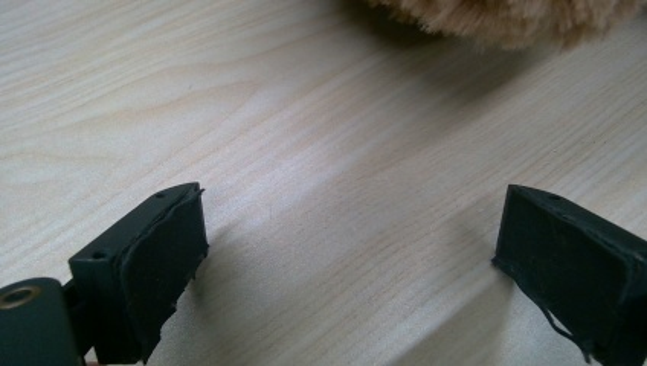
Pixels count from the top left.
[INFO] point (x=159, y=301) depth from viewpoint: 0.069 meters
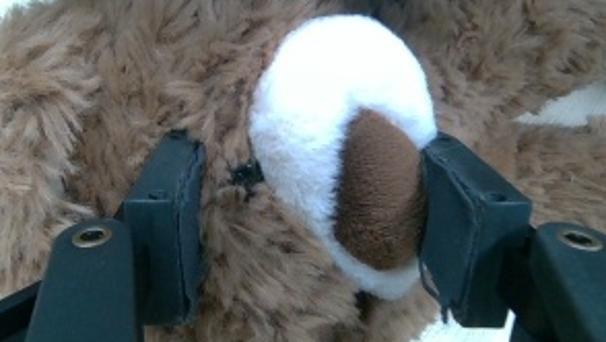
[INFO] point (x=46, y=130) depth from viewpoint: 0.089 meters
